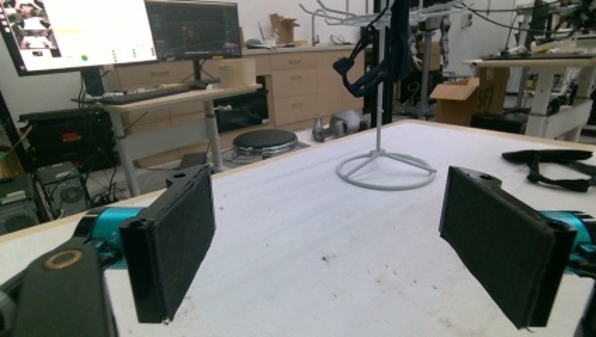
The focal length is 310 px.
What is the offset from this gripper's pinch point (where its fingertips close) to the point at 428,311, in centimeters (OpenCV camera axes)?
(7.9, 9.0, 9.4)

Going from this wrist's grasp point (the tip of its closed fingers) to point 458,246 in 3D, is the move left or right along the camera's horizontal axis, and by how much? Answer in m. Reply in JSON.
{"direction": "right", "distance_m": 0.040}

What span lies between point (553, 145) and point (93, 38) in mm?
1724

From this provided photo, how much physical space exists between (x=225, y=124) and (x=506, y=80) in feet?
7.433

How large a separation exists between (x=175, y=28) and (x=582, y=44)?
236.5 cm

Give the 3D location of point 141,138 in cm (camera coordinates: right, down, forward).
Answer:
(-89.0, -17.1, 172.3)

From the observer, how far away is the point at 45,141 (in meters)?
2.195

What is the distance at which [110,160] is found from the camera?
2.390 meters

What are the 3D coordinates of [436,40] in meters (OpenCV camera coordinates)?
(1.556, -1.450, 3.419)

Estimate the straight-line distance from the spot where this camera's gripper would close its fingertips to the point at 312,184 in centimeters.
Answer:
30.1

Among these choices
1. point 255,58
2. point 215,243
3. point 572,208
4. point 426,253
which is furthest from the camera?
point 255,58

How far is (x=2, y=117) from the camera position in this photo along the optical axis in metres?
2.120

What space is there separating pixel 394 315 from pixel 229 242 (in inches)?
6.42

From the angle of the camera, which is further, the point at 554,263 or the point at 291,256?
the point at 291,256

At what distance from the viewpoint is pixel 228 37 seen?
1.869 m

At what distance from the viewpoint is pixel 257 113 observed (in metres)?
2.921

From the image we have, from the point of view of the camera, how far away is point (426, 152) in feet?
1.684

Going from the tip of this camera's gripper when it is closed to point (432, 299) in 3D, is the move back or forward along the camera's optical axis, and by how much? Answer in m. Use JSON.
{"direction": "forward", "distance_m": 0.103}

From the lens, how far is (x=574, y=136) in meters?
2.196

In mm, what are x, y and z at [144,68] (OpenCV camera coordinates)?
(-1137, -741, 2238)

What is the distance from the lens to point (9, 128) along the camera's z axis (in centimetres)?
213.4

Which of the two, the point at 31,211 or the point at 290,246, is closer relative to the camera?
the point at 290,246

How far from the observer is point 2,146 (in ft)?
6.306

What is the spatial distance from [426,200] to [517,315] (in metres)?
0.303

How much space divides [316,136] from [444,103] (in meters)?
1.066

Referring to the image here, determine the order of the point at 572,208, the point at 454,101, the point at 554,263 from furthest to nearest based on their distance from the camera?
the point at 454,101 > the point at 572,208 > the point at 554,263
